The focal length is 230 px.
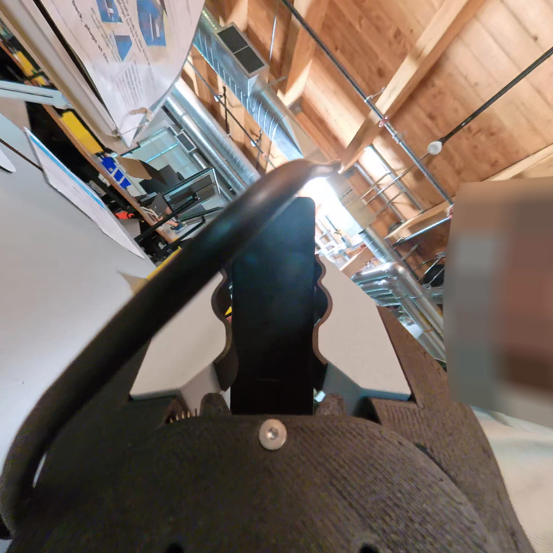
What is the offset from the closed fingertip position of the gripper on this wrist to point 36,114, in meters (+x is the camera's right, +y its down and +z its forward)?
(-1.958, -1.311, 1.742)

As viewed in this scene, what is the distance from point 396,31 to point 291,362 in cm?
316.5

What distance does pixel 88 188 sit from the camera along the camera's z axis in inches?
27.33

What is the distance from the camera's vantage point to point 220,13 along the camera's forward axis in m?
3.092

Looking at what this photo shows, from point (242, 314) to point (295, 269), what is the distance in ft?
0.124

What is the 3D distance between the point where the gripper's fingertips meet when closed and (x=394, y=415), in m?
0.111

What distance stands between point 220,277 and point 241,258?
0.022 meters

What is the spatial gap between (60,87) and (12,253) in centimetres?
20.7

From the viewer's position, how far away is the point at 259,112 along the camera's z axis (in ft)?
9.582

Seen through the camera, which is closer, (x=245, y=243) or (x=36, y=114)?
(x=245, y=243)

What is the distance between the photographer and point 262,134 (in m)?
4.566

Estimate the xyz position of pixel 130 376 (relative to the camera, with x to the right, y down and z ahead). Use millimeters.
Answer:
(-41, 28, 66)

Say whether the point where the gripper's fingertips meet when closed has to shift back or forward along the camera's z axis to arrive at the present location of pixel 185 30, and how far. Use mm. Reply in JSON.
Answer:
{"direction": "forward", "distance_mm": 238}

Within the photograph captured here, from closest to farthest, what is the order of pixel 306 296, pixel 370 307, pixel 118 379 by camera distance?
pixel 118 379
pixel 370 307
pixel 306 296

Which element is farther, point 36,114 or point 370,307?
point 36,114

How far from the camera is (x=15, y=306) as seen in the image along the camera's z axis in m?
0.161

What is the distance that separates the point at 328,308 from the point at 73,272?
30.4 centimetres

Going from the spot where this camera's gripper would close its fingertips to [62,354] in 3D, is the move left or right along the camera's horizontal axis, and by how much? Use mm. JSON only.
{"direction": "left", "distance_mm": 154}

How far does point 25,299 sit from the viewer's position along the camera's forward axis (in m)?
0.174

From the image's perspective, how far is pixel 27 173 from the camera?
360 millimetres

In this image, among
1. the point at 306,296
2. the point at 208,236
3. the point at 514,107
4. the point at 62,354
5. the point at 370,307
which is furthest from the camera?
the point at 514,107

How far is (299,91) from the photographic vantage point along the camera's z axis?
10.606 feet

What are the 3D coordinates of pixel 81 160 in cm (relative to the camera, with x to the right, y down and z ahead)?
(-166.6, -98.9, 198.4)

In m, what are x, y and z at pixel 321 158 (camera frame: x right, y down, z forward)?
(0.561, -1.478, 2.907)

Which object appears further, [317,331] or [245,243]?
[317,331]

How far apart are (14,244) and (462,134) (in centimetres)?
309.5

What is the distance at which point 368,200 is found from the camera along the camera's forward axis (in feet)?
11.426
